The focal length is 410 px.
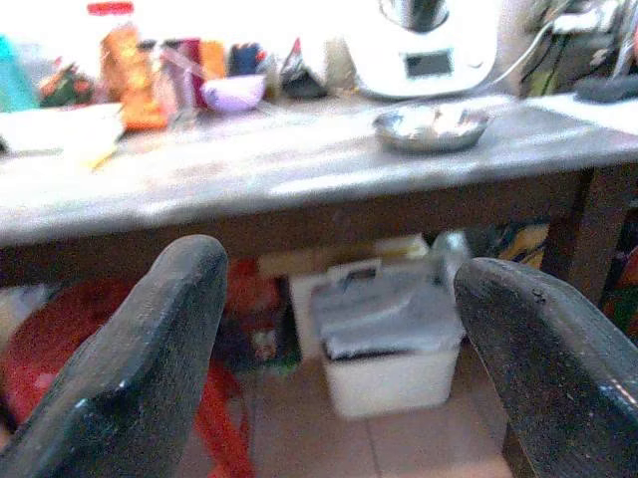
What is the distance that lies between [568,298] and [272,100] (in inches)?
39.74

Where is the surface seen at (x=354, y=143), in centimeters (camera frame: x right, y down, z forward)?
(4.5, -13.3, 58.7)

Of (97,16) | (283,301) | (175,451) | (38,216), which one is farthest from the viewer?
(283,301)

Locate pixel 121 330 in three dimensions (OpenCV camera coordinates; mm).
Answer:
(-32, 15, 63)

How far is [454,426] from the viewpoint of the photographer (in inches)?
38.61

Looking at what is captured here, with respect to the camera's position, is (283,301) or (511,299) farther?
(283,301)

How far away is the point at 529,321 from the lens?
7.7 centimetres

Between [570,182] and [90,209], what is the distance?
0.586 m

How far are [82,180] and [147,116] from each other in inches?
11.65

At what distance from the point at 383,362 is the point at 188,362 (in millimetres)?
899

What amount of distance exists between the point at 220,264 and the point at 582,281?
639mm

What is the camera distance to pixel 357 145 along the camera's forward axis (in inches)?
22.67

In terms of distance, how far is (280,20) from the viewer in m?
1.015

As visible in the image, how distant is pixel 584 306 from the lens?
0.072 m

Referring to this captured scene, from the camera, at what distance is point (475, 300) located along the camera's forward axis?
98mm

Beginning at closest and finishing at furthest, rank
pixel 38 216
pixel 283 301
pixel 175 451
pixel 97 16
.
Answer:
pixel 175 451
pixel 38 216
pixel 97 16
pixel 283 301

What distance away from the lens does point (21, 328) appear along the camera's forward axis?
2.337 feet

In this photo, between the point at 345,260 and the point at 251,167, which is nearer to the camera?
the point at 251,167

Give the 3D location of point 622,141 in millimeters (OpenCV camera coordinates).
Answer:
(361, -113, 487)

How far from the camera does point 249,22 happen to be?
39.70 inches

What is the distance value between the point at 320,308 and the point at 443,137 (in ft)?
1.941

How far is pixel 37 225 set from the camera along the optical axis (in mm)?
445

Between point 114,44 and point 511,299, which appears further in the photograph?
point 114,44
